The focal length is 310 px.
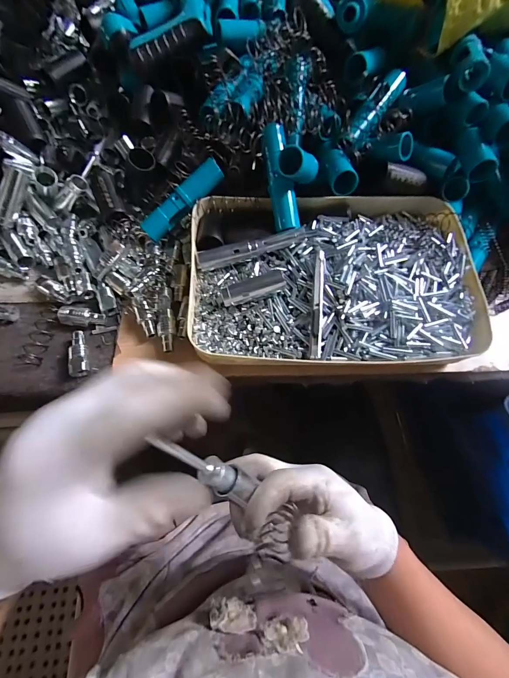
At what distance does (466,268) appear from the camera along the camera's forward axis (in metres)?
0.365

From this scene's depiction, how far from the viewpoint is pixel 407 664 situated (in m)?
0.202

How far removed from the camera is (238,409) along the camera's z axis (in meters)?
0.936

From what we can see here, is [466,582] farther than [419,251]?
Yes

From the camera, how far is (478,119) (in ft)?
1.197

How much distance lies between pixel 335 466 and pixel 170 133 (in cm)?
56.6

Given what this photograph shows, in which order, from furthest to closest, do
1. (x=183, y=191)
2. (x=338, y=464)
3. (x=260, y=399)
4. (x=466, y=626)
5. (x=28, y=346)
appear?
(x=260, y=399) → (x=338, y=464) → (x=183, y=191) → (x=28, y=346) → (x=466, y=626)

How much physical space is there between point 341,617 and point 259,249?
0.346 metres

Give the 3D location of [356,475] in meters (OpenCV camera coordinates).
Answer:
(0.167, 0.224, 0.508)

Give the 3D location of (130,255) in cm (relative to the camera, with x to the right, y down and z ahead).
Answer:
(-16.0, -10.7, 39.8)

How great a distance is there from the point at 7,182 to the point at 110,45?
234 millimetres

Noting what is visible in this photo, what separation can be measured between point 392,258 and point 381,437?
297 millimetres

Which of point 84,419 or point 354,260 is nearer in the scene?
point 84,419

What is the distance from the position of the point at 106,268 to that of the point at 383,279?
323 millimetres

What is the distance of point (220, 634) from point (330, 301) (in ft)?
0.964

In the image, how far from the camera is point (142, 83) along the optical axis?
419 mm

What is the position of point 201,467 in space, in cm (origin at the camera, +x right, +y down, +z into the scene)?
(-3.6, 8.8, 21.1)

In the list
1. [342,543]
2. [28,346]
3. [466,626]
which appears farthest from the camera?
[28,346]

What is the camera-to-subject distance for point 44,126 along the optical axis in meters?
0.463

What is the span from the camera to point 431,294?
339mm

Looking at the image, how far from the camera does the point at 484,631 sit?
265 mm

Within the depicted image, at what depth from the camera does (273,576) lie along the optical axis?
0.322 metres

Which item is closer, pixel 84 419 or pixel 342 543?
pixel 84 419
